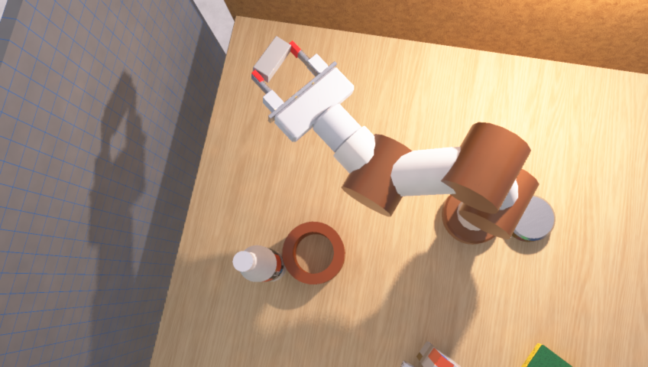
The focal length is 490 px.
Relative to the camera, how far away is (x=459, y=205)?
0.892 metres

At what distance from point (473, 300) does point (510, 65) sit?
472mm

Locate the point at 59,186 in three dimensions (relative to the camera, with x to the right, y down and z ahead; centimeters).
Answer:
(-39.5, 0.4, 73.0)

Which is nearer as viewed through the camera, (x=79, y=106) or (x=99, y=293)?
(x=79, y=106)

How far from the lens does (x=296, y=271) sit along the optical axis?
0.891 m

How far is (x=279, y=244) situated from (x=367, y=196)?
328 millimetres

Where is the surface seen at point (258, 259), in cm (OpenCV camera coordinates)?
(-10.1, 11.8, 75.8)

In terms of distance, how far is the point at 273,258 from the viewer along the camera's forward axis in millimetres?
811

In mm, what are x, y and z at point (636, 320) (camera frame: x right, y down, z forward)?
(558, 245, 875)

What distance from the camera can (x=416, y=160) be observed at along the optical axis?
2.193 ft

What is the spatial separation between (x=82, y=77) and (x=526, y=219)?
2.564 ft

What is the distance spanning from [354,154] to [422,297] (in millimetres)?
361

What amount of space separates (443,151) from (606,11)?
1.319 ft

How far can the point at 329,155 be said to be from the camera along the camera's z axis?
978 millimetres

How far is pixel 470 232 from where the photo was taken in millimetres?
893

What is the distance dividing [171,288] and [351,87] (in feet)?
1.746

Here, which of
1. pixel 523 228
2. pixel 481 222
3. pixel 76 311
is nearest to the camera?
pixel 481 222

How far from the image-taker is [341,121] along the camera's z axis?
702 mm

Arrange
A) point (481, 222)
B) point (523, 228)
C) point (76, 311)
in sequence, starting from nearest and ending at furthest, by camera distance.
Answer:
1. point (481, 222)
2. point (76, 311)
3. point (523, 228)

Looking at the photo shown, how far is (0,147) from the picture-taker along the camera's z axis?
0.605 metres

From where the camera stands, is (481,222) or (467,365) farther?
(467,365)

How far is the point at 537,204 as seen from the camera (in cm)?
89.4

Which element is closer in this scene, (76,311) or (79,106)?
(79,106)
